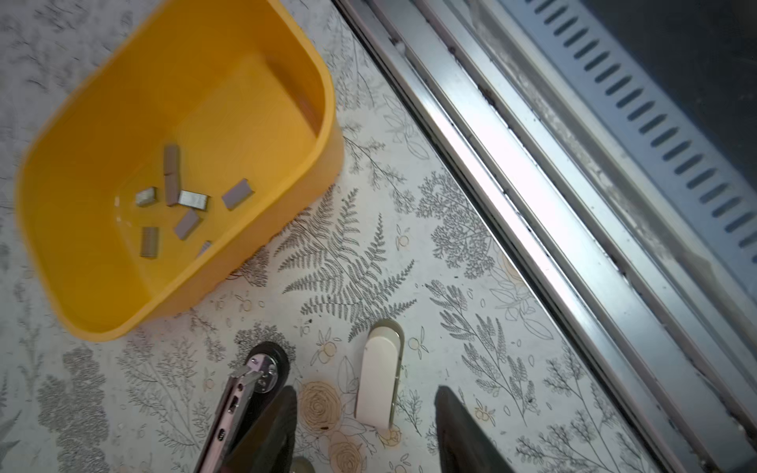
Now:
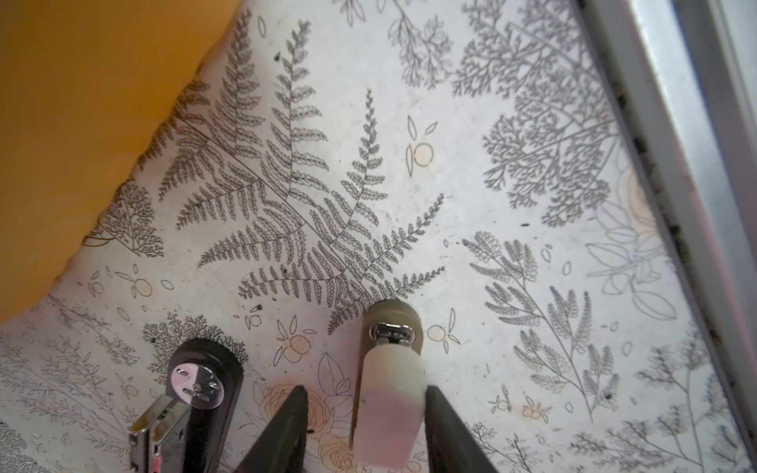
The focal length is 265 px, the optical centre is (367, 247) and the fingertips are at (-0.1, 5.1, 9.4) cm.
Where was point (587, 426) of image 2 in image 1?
[524, 430]
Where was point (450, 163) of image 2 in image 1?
[416, 245]
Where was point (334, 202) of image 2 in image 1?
[360, 261]
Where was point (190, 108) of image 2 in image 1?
[301, 217]
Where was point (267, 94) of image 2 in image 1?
[336, 213]
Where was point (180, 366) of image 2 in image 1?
[254, 356]
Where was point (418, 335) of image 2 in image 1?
[402, 344]
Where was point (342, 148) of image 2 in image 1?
[366, 236]
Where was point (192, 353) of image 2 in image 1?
[264, 348]
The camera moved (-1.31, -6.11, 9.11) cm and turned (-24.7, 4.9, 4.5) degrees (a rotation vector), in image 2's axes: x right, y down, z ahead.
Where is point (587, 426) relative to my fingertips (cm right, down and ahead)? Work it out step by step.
Match in image 1: (524, 430)
Lens distortion: small
With the camera's turn undone = (524, 430) rotated by (24.7, -4.9, -4.5) degrees = (481, 280)
Disparity in y = 280 - 426 = -146 px
Pixels from centre = 280 - 247 = 33 px
Depth = (focal length · move down - pixels from centre · move ahead) / disparity = (265 · (-6.11) - 33 · 9.11) / (-146) = (-1619.15 - 300.63) / (-146) = -1919.78 / (-146) = 13.1 cm
Right of the camera ≈ 10.9 cm
Down from the camera ≈ 8.2 cm
From the fingertips = (right, down, depth) - fingertips = (10.9, 8.2, 13.1) - (-0.1, 5.1, 9.4) = (11.0, 3.1, 3.7) cm
If I closed now, would that point be between the fingertips? no
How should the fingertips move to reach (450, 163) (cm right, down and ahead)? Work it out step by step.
Match in image 1: (416, 245)
Lens distortion: small
With the camera's turn undone = (416, 245) rotated by (24.7, -4.9, -4.5) degrees = (391, 120)
Disparity in x = 391 - 450 = -59 px
Pixels from centre = 391 - 367 = 24 px
Depth = (focal length · move right - pixels from centre · move ahead) / disparity = (265 · (-1.31) - 24 · 9.11) / (-59) = (-347.15 - 218.64) / (-59) = -565.79 / (-59) = 9.6 cm
Right of the camera ≈ 3.0 cm
Down from the camera ≈ -2.8 cm
From the fingertips = (right, down, depth) - fingertips = (3.0, -2.8, 9.6) - (-0.1, 5.1, 9.4) = (3.1, -7.9, 0.2) cm
If I closed now, would that point be between the fingertips? no
